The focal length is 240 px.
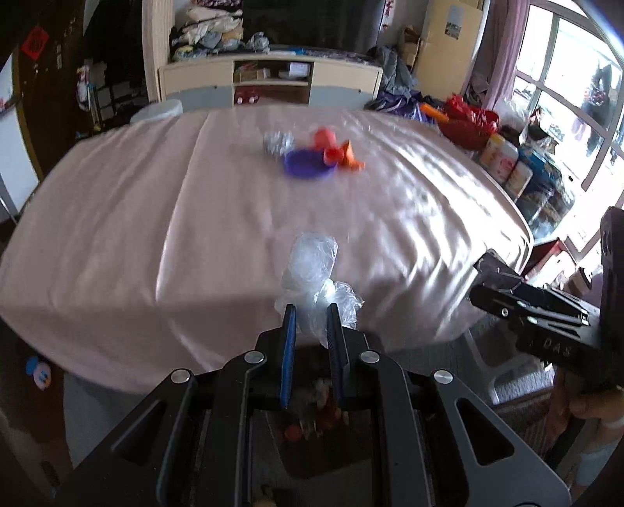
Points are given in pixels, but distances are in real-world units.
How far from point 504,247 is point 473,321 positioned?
0.219 m

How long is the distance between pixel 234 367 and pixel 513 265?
0.462 metres

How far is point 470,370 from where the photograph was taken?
525 mm

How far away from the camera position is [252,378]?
0.068 m

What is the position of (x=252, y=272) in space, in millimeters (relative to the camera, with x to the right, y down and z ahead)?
(-55, 19, 215)

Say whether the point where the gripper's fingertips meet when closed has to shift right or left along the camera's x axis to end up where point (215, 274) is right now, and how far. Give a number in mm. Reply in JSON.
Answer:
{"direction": "left", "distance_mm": 88}

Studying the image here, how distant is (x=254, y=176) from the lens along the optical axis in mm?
311

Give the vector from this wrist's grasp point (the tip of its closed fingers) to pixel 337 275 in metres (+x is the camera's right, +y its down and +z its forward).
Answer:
(0.023, -0.011, 0.094)

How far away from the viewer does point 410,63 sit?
134.5cm

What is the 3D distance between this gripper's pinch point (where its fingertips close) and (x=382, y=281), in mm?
125

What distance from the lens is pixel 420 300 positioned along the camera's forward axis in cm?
28.9

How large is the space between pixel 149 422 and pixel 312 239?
0.390ft

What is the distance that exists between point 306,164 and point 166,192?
200 mm

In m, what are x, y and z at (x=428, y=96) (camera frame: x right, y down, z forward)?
(0.883, -1.178, 1.401)

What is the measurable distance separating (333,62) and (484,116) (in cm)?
112.3

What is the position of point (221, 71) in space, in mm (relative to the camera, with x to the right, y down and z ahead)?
(-562, -1111, 1100)

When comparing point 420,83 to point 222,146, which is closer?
point 222,146

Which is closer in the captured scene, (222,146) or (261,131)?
(222,146)

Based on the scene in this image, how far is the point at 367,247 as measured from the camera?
25.2cm

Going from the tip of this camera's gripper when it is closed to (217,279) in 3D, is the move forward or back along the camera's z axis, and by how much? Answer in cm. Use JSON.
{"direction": "forward", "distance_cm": 7.4}

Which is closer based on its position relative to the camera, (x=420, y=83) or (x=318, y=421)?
(x=318, y=421)

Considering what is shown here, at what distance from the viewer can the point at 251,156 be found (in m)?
0.345

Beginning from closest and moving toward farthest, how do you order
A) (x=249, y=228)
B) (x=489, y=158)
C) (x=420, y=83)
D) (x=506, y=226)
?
(x=249, y=228), (x=506, y=226), (x=489, y=158), (x=420, y=83)

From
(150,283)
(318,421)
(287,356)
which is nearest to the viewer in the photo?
(287,356)

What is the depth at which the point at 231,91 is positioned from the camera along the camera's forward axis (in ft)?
4.033

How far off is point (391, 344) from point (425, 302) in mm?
153

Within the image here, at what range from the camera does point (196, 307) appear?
19.3 centimetres
